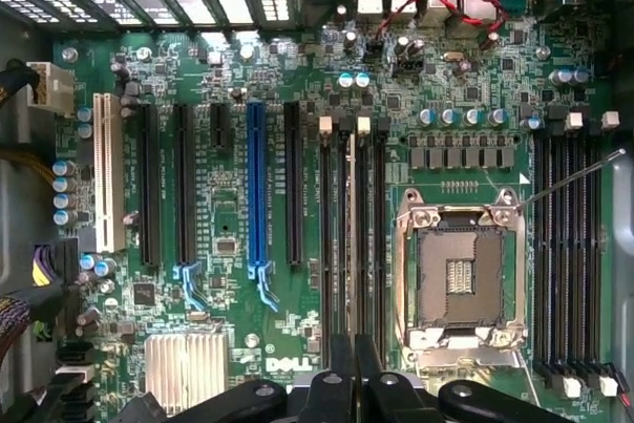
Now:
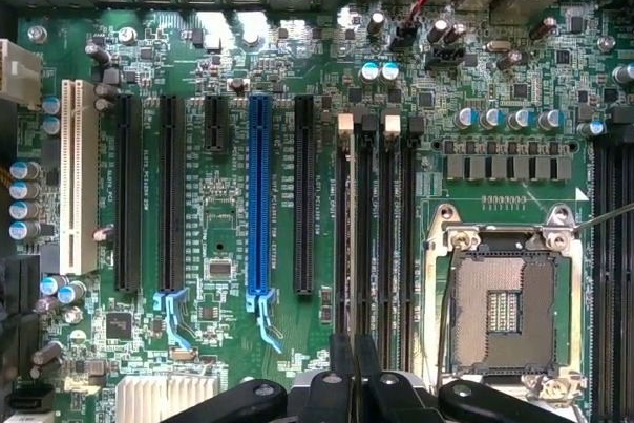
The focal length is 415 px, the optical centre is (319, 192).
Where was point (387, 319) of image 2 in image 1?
[364, 284]
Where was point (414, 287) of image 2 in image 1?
[385, 257]
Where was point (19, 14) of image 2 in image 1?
[54, 38]
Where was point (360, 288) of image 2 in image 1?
[341, 259]
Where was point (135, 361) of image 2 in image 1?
[159, 323]
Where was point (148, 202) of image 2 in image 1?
[165, 192]
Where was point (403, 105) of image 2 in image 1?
[375, 107]
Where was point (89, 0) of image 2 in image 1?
[112, 26]
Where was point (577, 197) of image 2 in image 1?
[521, 181]
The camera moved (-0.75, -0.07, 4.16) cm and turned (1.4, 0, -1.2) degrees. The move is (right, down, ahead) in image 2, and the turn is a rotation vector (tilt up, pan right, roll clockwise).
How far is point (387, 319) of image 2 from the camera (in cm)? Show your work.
Same point in image 1: (364, 284)
Lens distortion: small
With the camera's turn undone = (364, 284) rotated by (-1.4, 0, 1.2) degrees = (362, 296)
Shift in x = 362 - 387 = -25 px
Pixels from centre = 362 - 319 = 43 px
Depth = (focal length · move right - pixels from centre · move ahead) / shift = (415 · (-0.75) - 43 · 4.16) / (-25) = (-311.25 - 178.88) / (-25) = -490.13 / (-25) = 19.6 cm
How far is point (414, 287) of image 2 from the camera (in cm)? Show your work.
Same point in image 1: (385, 257)
Lens distortion: small
With the camera's turn undone = (385, 257) rotated by (-1.4, 0, 1.2) degrees = (384, 269)
Shift in x = 384 - 414 = -30 px
Pixels from centre = 384 - 319 = 65 px
Depth = (focal length · move right - pixels from centre · move ahead) / shift = (415 · (-0.75) - 65 · 4.16) / (-30) = (-311.25 - 270.4) / (-30) = -581.65 / (-30) = 19.4 cm
